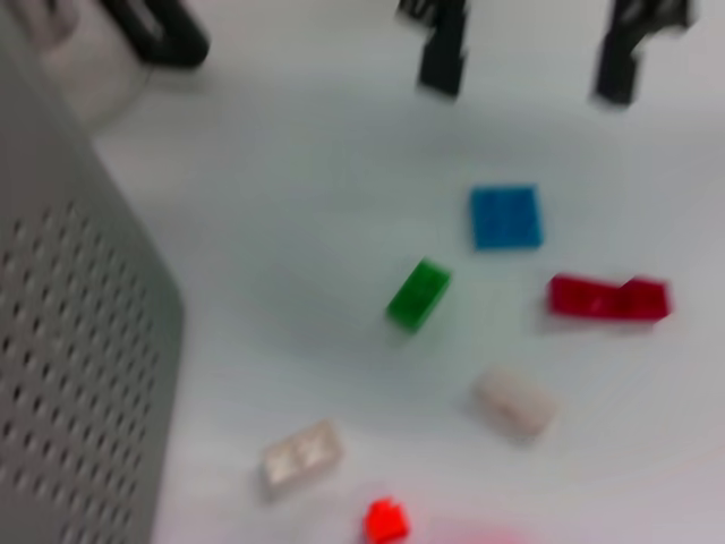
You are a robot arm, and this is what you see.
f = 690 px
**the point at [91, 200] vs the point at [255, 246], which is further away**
I think the point at [255, 246].

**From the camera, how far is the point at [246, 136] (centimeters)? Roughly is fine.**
About 38 centimeters.

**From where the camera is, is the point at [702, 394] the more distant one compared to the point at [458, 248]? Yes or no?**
no

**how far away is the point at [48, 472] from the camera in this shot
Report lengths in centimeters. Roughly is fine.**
About 20 centimeters.

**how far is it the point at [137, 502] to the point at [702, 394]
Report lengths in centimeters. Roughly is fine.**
Roughly 23 centimeters in a straight line.

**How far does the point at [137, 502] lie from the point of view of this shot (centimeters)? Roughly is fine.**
Looks like 26 centimeters.

